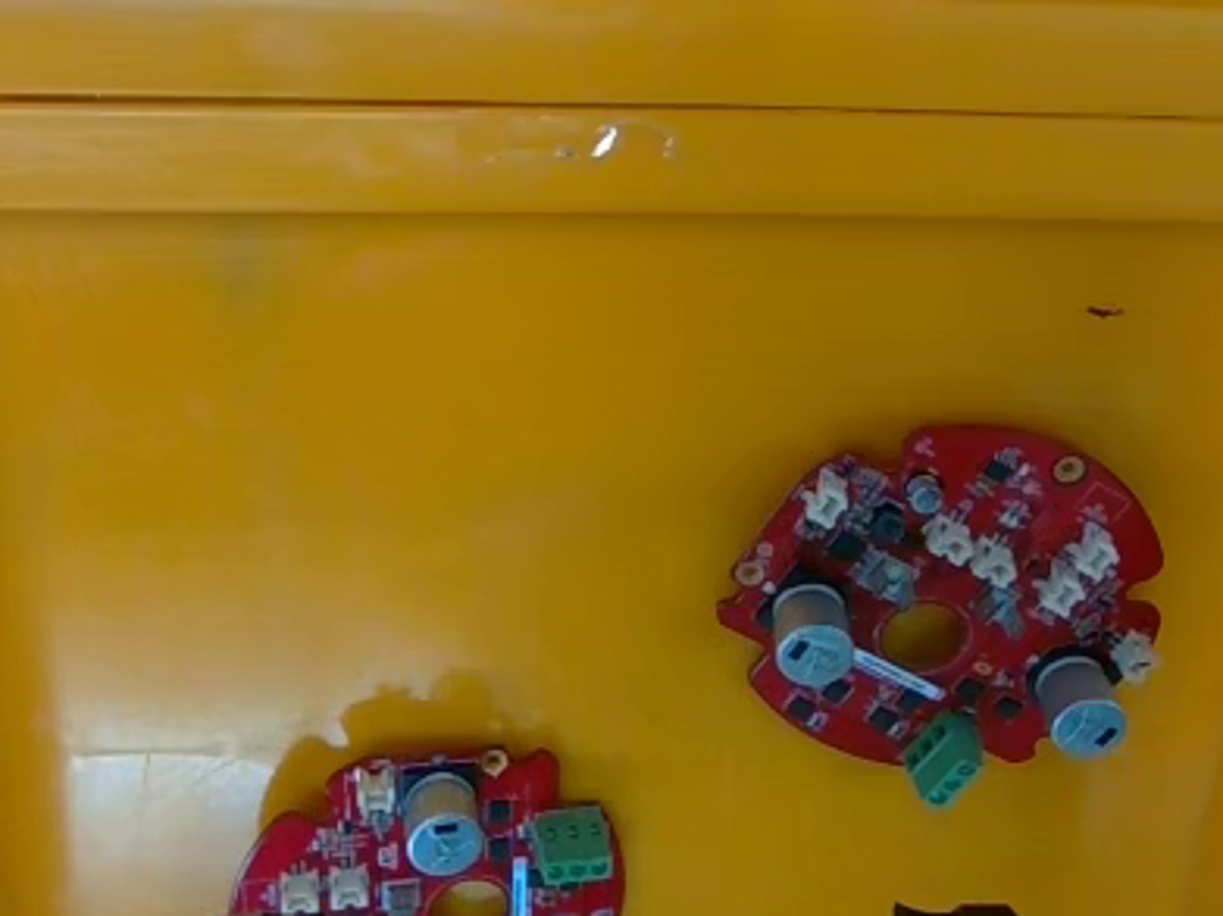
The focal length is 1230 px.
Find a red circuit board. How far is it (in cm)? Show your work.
Position in the image: (861, 529)
Edges: (733, 593), (1130, 593)
Size in the image = 1130 - 733 = 397 px
Actual size ≈ 8.5 cm
Distance = focal length * actual size / size in the image = 1230 * 8.5 / 397 = 26.3 cm
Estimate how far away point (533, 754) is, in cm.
28.1
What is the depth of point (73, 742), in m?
0.277
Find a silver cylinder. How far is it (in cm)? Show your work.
Position in the image: (439, 820)
Edges: (431, 775), (451, 873)
Size in the image = sqrt((451 - 431)^2 + (873 - 775)^2) = 100 px
Actual size ≈ 2.1 cm
Distance = focal length * actual size / size in the image = 1230 * 2.1 / 100 = 25.8 cm
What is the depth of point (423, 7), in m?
0.168
